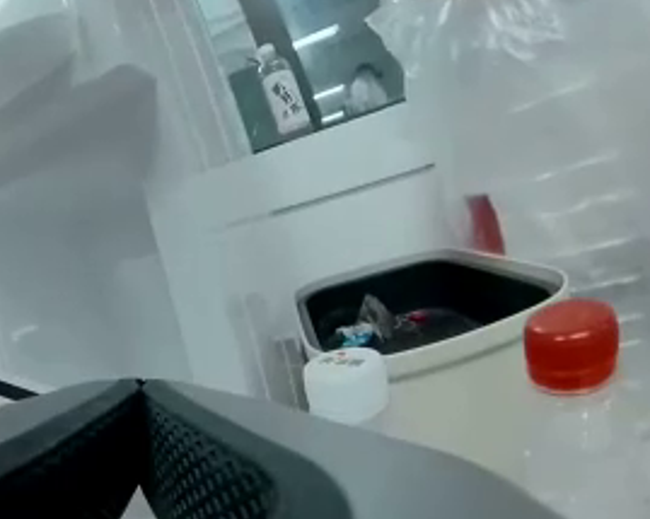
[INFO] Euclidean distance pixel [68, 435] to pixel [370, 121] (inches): 20.9
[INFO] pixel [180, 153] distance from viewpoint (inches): 9.0
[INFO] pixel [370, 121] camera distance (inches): 20.7
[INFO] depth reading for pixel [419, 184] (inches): 20.6
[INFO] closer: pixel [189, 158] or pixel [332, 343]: pixel [189, 158]
